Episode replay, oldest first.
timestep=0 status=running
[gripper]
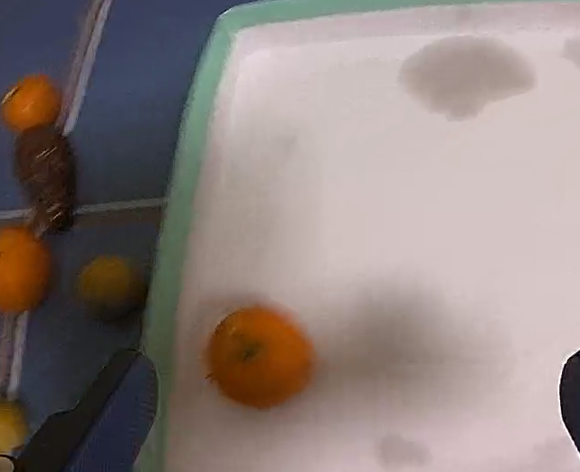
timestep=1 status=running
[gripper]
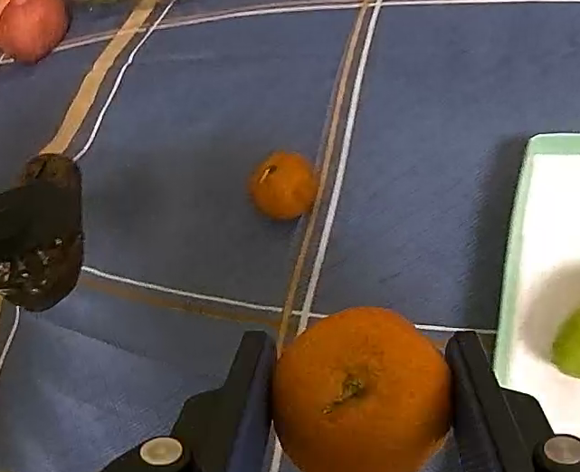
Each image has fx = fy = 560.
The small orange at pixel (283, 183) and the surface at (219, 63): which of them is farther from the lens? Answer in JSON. {"estimate": "surface at (219, 63)"}
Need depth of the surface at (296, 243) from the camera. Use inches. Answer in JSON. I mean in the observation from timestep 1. {"estimate_in": 11.4}
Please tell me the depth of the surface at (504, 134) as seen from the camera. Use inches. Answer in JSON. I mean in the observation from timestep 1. {"estimate_in": 10.7}
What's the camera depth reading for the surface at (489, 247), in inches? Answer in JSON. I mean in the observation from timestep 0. {"estimate_in": 7.8}
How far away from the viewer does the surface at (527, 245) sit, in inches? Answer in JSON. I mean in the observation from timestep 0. {"estimate_in": 7.6}
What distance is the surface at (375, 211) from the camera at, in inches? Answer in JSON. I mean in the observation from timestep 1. {"estimate_in": 11.0}
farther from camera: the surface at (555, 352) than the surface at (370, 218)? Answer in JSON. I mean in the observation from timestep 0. {"estimate": false}
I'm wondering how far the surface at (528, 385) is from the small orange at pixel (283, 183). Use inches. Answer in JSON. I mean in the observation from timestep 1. {"estimate_in": 6.0}
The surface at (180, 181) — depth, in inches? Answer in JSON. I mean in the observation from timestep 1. {"estimate_in": 13.4}
